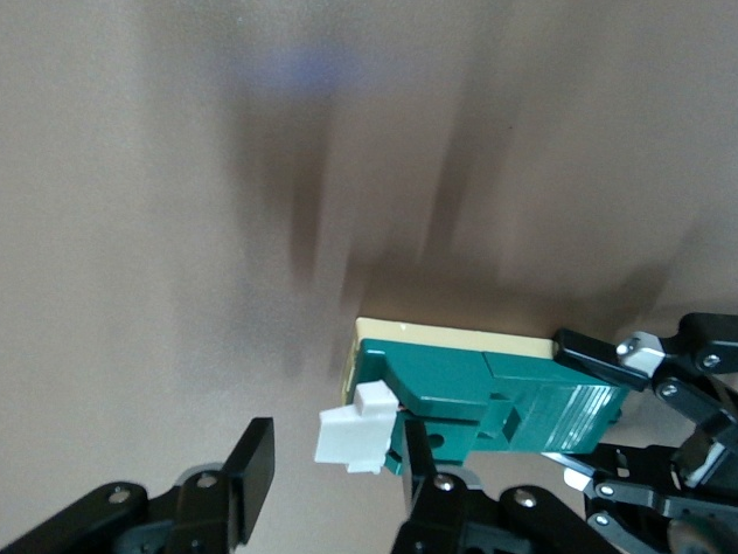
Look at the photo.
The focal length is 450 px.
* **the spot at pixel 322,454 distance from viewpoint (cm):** 15.8
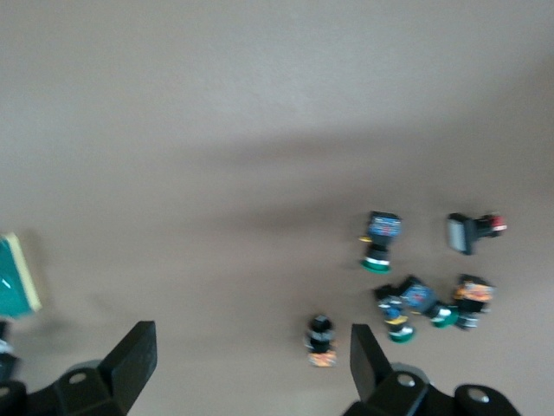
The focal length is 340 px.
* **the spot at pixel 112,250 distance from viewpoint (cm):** 48.9
